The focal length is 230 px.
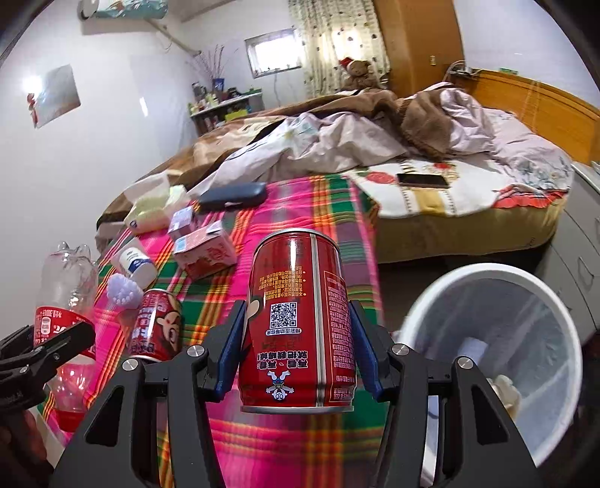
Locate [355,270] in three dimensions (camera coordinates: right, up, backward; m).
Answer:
(0.067, -0.023, -0.245)

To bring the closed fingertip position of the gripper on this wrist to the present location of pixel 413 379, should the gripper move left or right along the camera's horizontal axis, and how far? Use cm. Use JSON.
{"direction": "right", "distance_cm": 3.7}

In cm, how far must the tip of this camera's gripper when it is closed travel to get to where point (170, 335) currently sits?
14.4

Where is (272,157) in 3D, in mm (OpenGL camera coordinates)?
(-58, 255, -606)

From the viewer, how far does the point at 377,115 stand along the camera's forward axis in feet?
2.185

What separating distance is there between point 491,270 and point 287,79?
2.646 metres

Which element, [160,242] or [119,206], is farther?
[119,206]

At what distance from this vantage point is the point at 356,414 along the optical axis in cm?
13.7

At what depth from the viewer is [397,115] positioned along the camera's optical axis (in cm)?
64.1

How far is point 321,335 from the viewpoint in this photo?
79mm

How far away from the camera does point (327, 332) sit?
3.18 inches

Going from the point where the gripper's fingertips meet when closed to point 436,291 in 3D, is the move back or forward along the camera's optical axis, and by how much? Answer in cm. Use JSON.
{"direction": "forward", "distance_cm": 6.3}

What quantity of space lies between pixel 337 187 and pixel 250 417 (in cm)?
35.6

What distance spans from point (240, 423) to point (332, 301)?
144 mm

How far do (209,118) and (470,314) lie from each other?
8.707 feet

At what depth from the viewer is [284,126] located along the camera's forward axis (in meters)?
0.657

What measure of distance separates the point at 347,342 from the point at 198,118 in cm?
265.0

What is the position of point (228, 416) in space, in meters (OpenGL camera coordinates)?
(-0.054, -0.139, -0.150)

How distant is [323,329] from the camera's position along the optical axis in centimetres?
8.1

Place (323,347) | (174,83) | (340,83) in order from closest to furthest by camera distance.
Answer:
1. (323,347)
2. (174,83)
3. (340,83)

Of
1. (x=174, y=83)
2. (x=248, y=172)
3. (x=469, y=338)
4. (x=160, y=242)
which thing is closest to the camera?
(x=469, y=338)

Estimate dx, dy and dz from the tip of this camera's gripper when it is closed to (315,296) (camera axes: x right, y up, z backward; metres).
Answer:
(0.007, 0.018, 0.041)

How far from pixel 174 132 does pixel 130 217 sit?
189.8 cm

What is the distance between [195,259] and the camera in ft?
0.882

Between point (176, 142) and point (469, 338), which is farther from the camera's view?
point (176, 142)

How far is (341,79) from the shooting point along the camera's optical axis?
1.909 meters

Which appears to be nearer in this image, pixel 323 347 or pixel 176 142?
pixel 323 347
